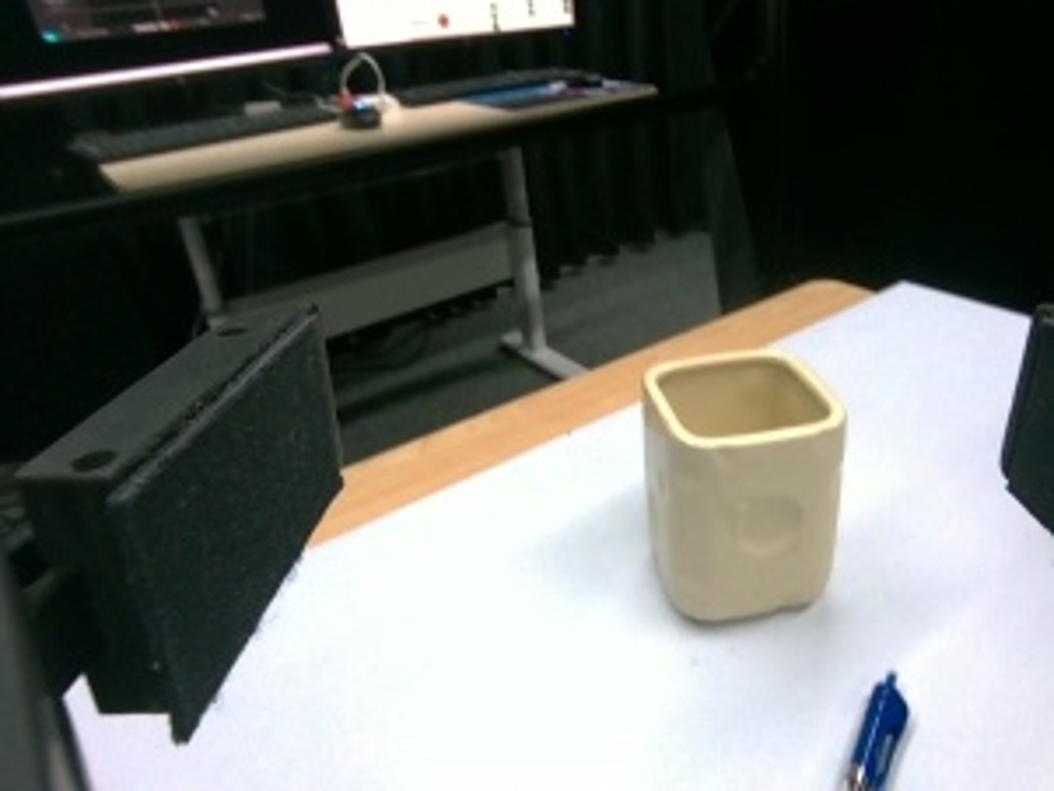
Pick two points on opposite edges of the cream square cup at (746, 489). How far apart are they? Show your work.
Real size ≈ 12.8 cm
Opposite edges: (741, 351), (752, 613)
Apparent size = √((752 − 741)² + (613 − 351)²) = 262 px
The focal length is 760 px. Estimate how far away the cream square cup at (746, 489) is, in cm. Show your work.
Depth = focal length × real size ÷ apparent size = 760 × 12.8 ÷ 262 = 37.1 cm
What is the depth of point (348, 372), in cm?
209.8
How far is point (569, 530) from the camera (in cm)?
44.5
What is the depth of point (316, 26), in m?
1.49
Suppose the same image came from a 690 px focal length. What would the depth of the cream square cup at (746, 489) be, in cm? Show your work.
Depth = focal length × real size ÷ apparent size = 690 × 12.8 ÷ 262 = 33.7 cm
